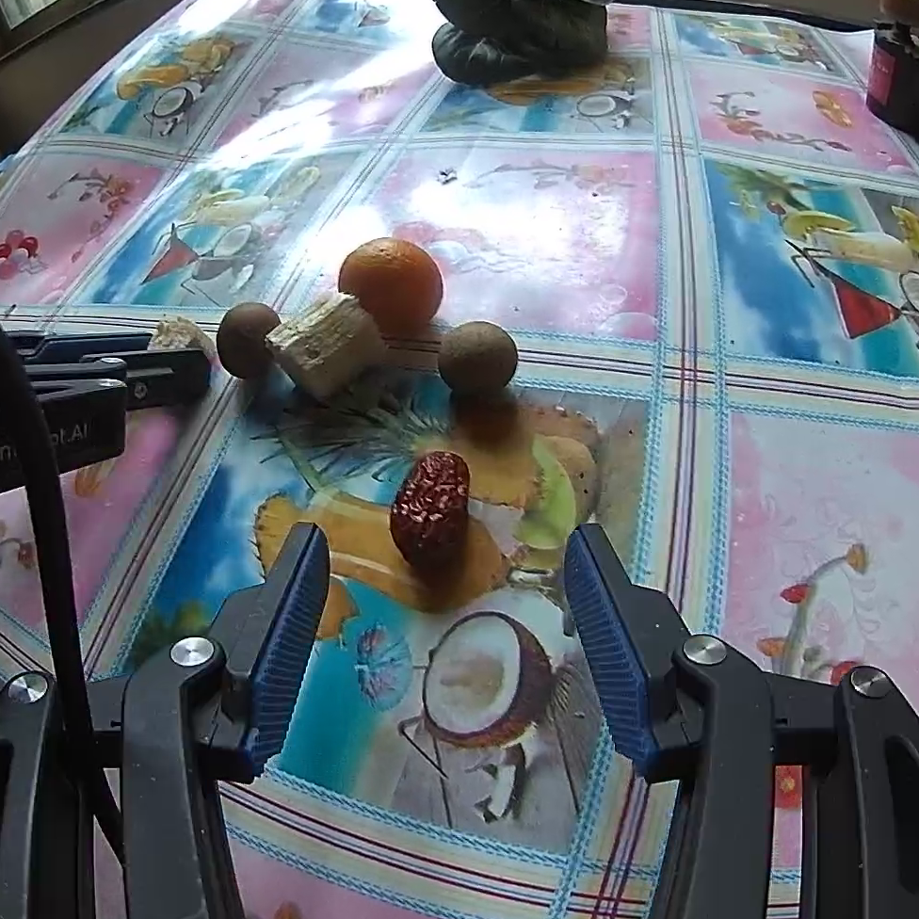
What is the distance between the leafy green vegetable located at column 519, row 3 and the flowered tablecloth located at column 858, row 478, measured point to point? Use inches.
Estimated: 12.9in.

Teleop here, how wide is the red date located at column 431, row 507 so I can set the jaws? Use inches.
0.8in wide.

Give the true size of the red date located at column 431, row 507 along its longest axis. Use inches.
My estimate is 1.2in.

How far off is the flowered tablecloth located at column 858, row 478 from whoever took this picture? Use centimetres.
Maybe 13.2cm.

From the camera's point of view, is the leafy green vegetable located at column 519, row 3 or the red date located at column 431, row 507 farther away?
I'd go with the leafy green vegetable.

